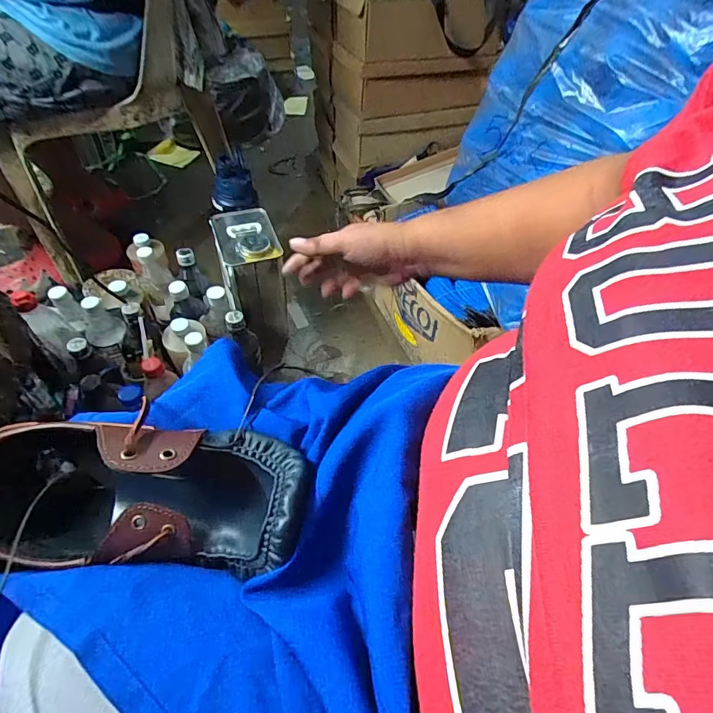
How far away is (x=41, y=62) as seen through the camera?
65.1 centimetres

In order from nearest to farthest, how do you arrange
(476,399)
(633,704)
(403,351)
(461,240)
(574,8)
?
1. (633,704)
2. (476,399)
3. (461,240)
4. (574,8)
5. (403,351)

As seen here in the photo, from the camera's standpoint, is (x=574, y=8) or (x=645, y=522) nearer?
(x=645, y=522)

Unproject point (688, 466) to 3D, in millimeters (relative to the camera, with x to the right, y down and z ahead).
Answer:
(81, 27, 107)

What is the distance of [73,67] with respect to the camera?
67.1 centimetres

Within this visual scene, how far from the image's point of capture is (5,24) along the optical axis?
633 mm

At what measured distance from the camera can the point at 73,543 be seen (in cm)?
32.5

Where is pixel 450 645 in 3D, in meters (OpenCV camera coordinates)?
(0.035, 0.107, 0.163)

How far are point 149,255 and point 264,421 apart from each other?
25.78 inches

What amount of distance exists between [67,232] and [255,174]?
1.790 feet

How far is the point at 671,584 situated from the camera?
0.319 ft

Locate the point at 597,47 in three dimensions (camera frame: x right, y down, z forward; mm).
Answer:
(286, -367, 522)

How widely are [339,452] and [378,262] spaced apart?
0.718 ft

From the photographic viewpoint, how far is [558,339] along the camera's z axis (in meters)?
0.16

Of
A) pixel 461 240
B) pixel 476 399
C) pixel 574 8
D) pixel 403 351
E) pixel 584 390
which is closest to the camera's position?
pixel 584 390

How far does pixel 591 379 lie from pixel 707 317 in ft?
0.12

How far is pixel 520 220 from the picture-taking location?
1.207 feet

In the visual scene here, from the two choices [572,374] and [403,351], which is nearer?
[572,374]

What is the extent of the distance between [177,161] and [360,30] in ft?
2.54

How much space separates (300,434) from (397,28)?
85.4 centimetres

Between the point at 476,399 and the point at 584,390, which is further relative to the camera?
the point at 476,399

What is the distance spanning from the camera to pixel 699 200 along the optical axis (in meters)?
0.16

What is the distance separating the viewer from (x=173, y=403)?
32.5cm
